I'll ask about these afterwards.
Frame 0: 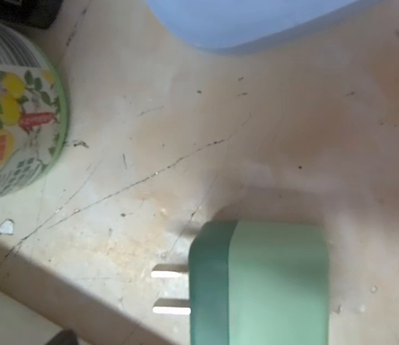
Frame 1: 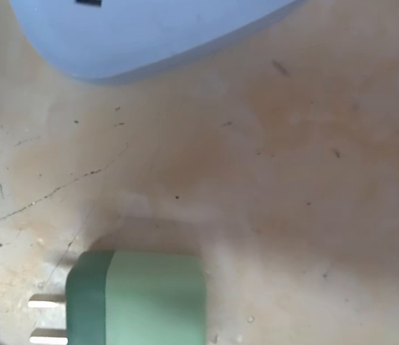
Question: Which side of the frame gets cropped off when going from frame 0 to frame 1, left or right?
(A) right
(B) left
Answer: (B)

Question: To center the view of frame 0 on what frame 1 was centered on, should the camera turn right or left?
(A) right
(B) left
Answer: (A)

